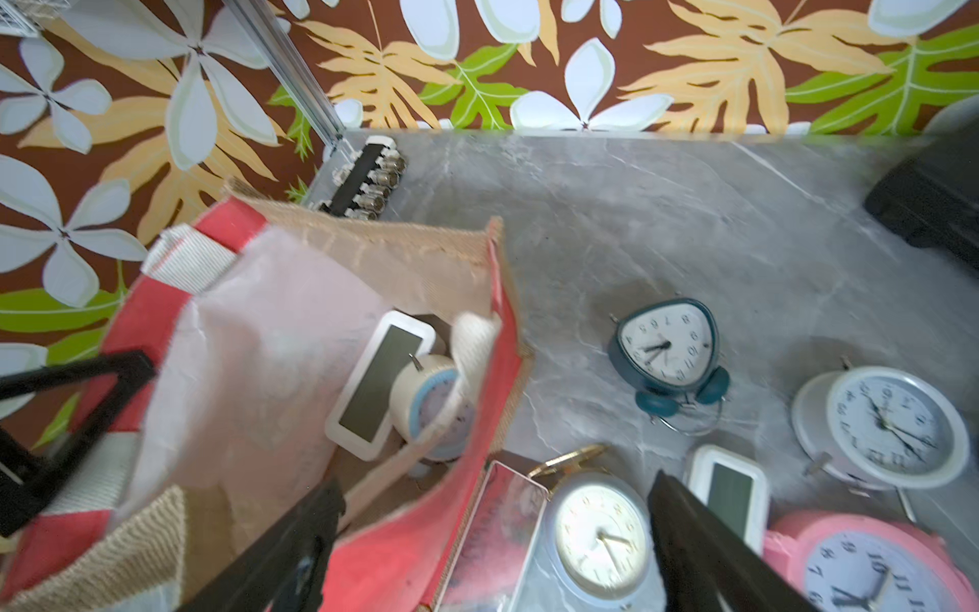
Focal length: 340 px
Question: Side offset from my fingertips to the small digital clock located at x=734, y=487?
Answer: The sideways correction needed to align the end effector with the small digital clock located at x=734, y=487 is 0.196 metres right.

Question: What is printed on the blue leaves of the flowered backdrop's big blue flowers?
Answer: The big flowers on the backdrop are white, not blue, and the leaves are yellow and green.

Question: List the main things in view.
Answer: Several clocks, an open bag, a grey marbled surface, a floral backdrop

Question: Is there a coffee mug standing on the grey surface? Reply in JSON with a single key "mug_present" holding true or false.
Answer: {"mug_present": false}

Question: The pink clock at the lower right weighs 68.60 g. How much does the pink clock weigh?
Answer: 68.60 g

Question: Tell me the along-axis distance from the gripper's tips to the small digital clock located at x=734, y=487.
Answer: Along the tool axis, the small digital clock located at x=734, y=487 sits beyond the tool tip by 0.123 metres.

